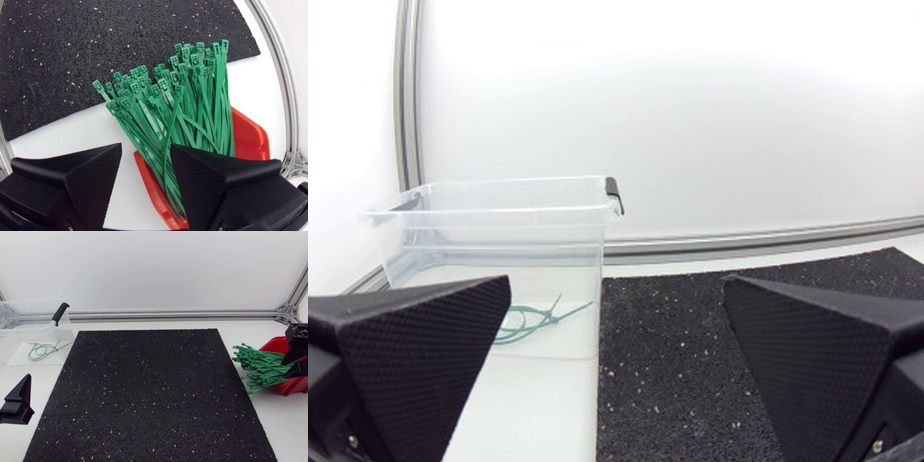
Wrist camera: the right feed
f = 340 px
Input: Can you tell if pixel (381, 136) is closer to the camera than pixel (421, 405)?
Output: nope
Input: In the actual world, pixel (658, 125) is how far from pixel (626, 13)?
Output: 21.5 cm
Input: Estimate how far from the lens pixel (401, 225) is.
Output: 30.0 cm
Input: How far is pixel (626, 13) from me, looking through this camera?
Output: 51.6 cm
Input: Between pixel (421, 405) and pixel (792, 22), what's the distance?
Output: 76.1 cm
